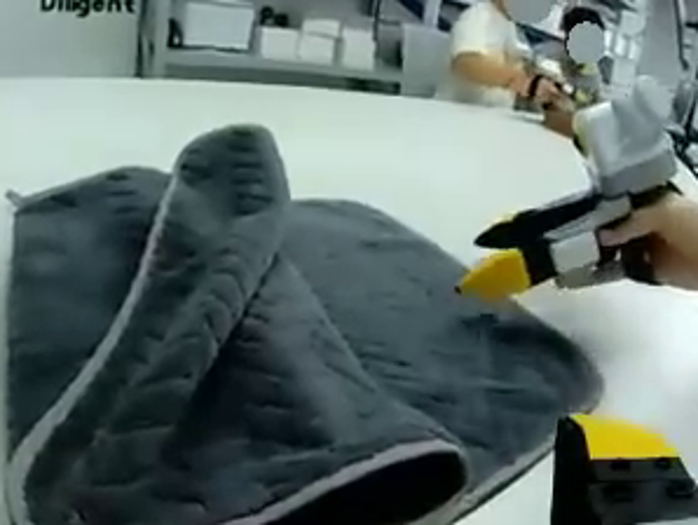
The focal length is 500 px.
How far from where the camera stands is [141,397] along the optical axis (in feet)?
0.565

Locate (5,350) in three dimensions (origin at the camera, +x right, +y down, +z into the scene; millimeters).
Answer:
(-179, 53, 216)

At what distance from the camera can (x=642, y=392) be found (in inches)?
11.85

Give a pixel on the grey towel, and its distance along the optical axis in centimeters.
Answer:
(230, 350), 21.4 centimeters

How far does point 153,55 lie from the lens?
1999 mm

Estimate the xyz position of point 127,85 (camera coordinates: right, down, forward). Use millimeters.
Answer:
(-465, -374, 929)

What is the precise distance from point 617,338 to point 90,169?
1.737ft

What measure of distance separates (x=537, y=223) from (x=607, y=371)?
123 millimetres

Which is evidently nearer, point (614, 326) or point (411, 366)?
point (411, 366)

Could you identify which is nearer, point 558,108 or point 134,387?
point 134,387

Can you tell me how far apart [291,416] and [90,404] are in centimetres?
8.1

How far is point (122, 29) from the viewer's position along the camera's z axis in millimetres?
2284

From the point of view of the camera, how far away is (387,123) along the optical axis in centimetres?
97.3

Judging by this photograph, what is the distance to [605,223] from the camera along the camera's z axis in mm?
313

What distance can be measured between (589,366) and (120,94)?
879mm

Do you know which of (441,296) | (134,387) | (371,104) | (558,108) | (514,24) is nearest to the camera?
(134,387)

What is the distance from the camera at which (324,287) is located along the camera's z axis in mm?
343

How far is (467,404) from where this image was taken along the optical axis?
260mm
